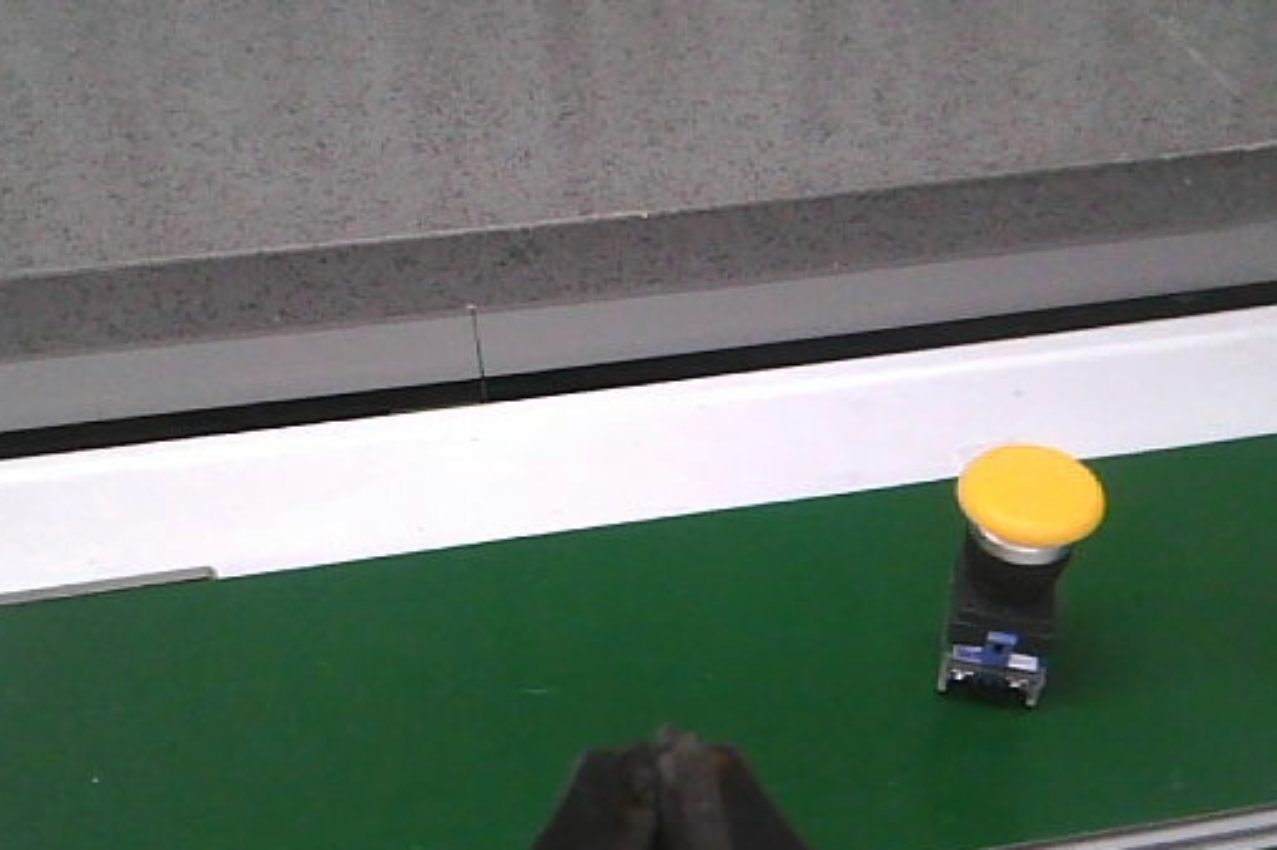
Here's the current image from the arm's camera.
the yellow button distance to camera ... 33.2 cm.
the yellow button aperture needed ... 3.7 cm.
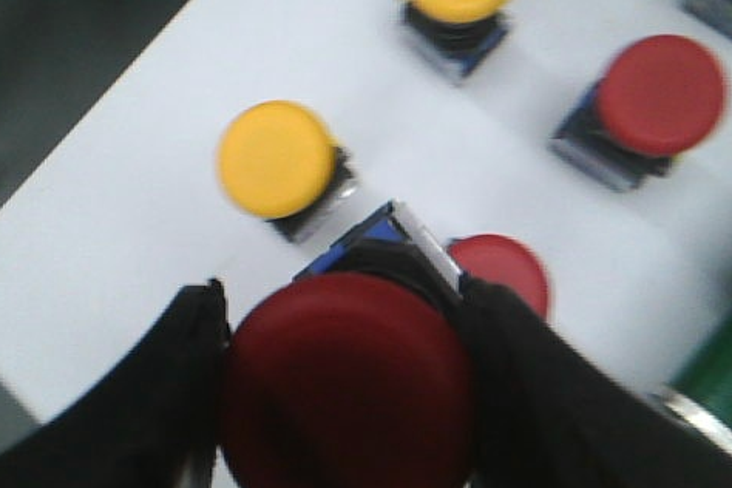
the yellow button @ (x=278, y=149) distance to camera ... 24.3 cm.
